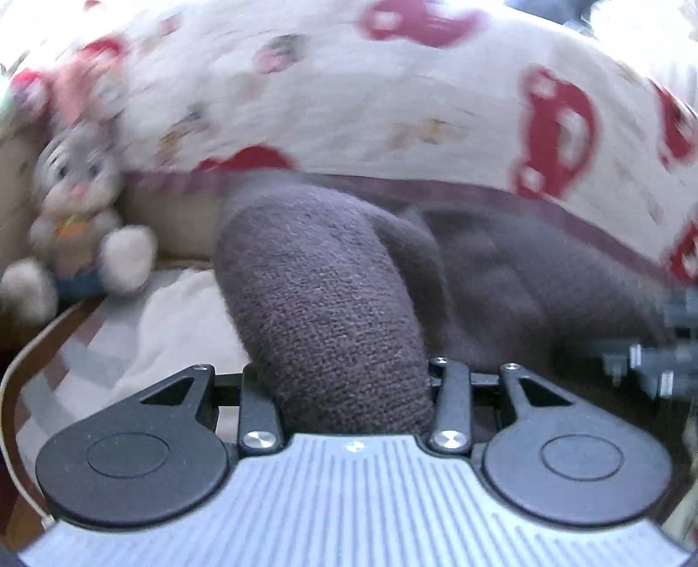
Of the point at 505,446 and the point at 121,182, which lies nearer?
the point at 505,446

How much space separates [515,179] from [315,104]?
0.374 metres

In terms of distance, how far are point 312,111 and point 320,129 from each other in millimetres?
35

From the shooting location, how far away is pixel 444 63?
43.7 centimetres

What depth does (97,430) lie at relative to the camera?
0.186 ft

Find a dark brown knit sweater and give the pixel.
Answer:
(327,314)

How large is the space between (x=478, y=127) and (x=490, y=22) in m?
0.210

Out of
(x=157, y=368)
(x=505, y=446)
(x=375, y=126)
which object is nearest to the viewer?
(x=505, y=446)

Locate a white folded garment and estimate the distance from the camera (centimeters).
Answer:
(183, 323), 45.6 centimeters

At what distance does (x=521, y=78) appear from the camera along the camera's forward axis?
1.414ft

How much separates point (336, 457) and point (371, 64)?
1.805 feet

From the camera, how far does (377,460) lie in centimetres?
6.2

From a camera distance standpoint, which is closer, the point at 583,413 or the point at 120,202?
the point at 583,413

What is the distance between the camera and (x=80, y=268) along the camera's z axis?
1.420 feet

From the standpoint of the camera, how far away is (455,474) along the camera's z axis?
56 mm

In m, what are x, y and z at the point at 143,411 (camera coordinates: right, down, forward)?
(-0.055, 0.034, 0.069)

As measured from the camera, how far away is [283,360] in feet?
0.292

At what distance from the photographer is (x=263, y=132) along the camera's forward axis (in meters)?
0.500

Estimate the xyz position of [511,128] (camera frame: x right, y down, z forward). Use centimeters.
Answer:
(27.8, -27.4, 47.7)
